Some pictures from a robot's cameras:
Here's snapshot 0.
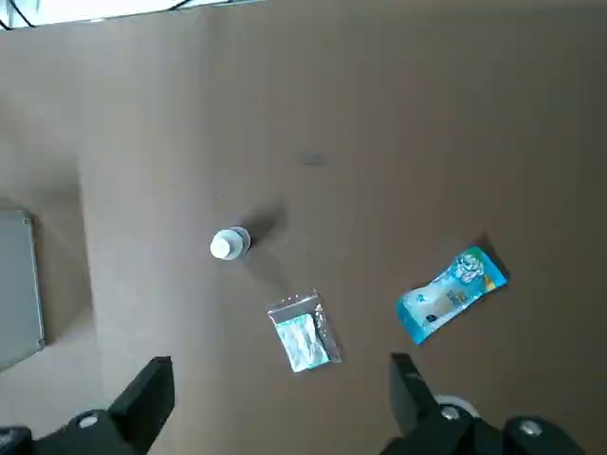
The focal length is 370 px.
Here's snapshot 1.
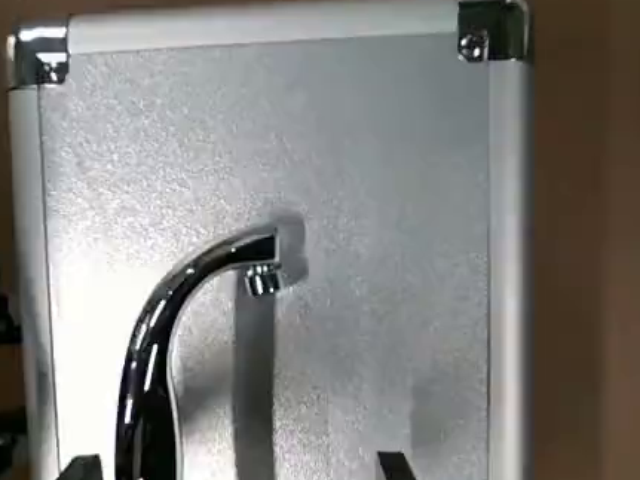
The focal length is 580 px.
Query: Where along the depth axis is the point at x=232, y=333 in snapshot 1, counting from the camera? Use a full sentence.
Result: Measured from the camera, the point at x=232, y=333 in snapshot 1 is 17.2 centimetres away.
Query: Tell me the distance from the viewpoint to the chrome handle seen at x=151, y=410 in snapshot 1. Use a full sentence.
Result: The camera is separated from the chrome handle seen at x=151, y=410 in snapshot 1 by 14.4 centimetres.
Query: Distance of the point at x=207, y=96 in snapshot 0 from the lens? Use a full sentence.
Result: Seen from the camera, the point at x=207, y=96 in snapshot 0 lies at a depth of 58.9 centimetres.
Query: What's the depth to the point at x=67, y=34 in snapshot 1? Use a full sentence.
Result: From where the picture was taken, the point at x=67, y=34 in snapshot 1 is about 16.8 centimetres away.
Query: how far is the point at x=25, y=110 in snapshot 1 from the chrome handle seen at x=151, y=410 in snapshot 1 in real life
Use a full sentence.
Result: The 3D distance between the chrome handle seen at x=151, y=410 in snapshot 1 and the point at x=25, y=110 in snapshot 1 comes to 9.8 centimetres.
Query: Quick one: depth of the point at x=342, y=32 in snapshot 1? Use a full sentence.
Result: The z-distance from the camera to the point at x=342, y=32 in snapshot 1 is 16.9 centimetres.
